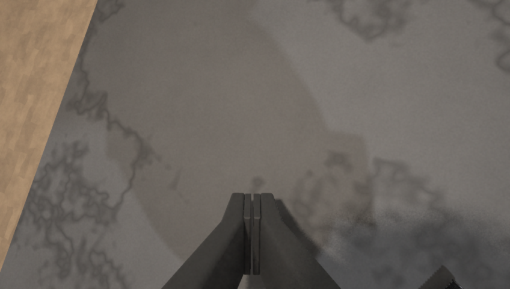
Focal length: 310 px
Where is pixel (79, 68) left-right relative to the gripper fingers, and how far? 8.9 cm left
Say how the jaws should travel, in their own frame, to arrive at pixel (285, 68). 1.3 cm right, 4.9 cm up, 3.2 cm forward
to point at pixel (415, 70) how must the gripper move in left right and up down 5.7 cm right, 5.0 cm up
